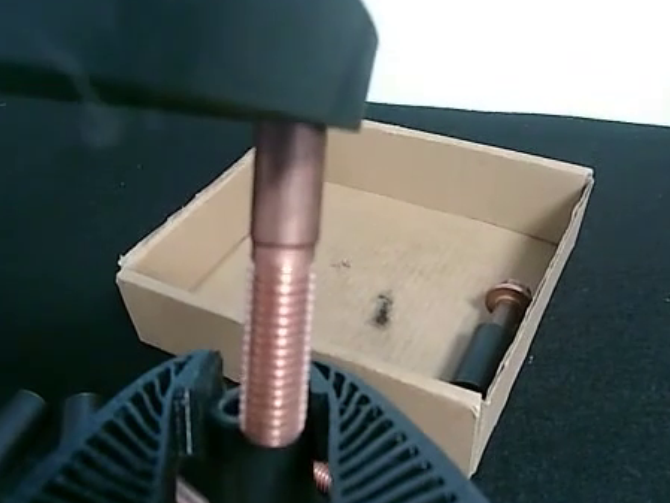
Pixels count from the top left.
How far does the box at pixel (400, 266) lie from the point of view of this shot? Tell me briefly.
The z-distance from the camera to the box at pixel (400, 266) is 326 mm.
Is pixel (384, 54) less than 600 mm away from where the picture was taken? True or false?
True.
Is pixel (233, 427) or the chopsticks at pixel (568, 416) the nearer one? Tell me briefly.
I'd need a view that shows the chopsticks, and this one doesn't.
